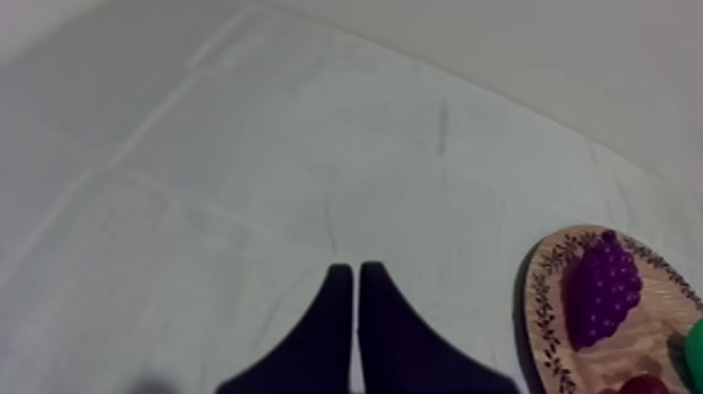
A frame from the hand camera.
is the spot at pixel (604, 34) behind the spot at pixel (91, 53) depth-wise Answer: Yep
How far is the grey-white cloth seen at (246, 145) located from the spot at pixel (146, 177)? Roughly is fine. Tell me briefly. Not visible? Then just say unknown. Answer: Around 102 millimeters, point to point.
